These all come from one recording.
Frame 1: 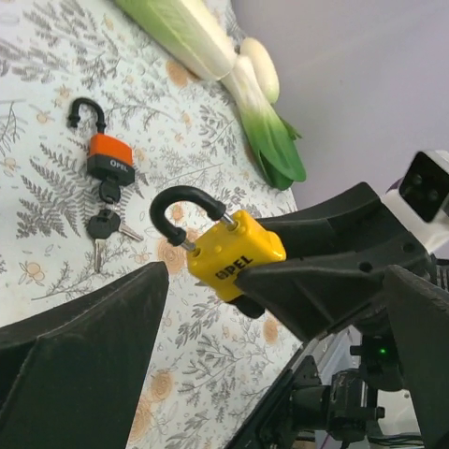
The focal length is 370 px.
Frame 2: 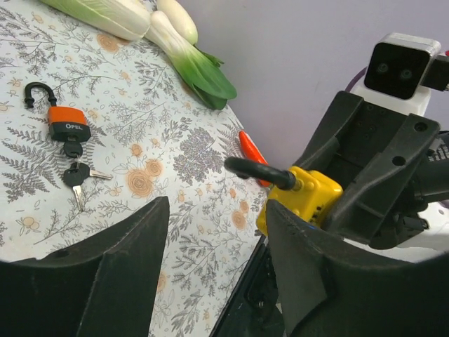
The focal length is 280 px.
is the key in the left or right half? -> left
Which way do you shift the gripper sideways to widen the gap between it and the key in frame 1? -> right
